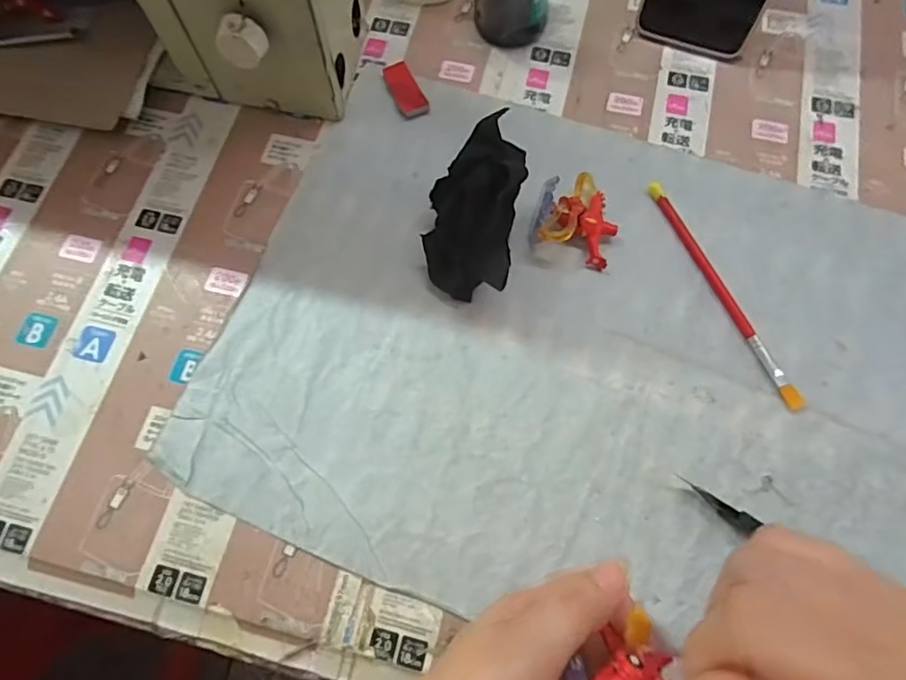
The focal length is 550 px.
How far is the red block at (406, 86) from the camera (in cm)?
37.7
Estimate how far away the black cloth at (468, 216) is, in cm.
31.2
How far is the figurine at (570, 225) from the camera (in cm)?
32.8
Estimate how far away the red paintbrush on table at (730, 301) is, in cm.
32.2
